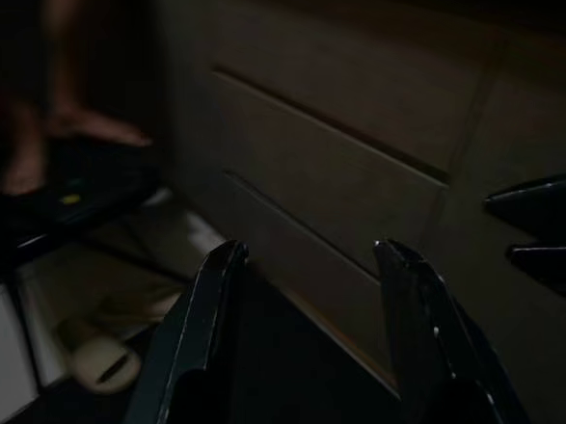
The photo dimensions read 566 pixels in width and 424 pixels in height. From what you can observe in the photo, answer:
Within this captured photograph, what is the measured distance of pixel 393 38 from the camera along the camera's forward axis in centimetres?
45.7

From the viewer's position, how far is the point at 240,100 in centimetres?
75.5

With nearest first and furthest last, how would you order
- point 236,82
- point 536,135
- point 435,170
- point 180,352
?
point 180,352 < point 536,135 < point 435,170 < point 236,82

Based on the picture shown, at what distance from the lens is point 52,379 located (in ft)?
2.637

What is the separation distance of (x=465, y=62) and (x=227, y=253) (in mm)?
422

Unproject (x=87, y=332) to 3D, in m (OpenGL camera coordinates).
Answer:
(-0.429, -0.265, -0.848)

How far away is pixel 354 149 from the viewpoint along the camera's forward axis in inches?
23.72

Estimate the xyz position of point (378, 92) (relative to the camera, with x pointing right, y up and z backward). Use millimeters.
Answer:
(127, 159, -515)

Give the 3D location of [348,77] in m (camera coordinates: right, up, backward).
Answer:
(0.091, 0.187, -0.537)

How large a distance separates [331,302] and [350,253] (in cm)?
20.7

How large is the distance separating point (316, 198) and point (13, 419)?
0.742 meters

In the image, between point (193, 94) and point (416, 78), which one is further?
point (193, 94)

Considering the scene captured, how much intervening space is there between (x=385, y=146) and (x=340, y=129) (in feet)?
0.264

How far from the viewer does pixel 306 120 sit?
647mm

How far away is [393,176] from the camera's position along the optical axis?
0.577 metres

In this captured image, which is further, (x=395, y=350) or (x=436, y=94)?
(x=436, y=94)

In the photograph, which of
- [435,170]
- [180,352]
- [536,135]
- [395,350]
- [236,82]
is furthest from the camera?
[236,82]

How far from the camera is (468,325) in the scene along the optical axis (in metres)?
0.074

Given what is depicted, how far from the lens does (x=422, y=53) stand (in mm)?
443

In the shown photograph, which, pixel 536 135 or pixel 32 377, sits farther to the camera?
pixel 32 377

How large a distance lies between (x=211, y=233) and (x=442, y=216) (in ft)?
2.388

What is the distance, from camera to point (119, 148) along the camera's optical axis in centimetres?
85.8

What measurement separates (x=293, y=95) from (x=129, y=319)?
2.100ft
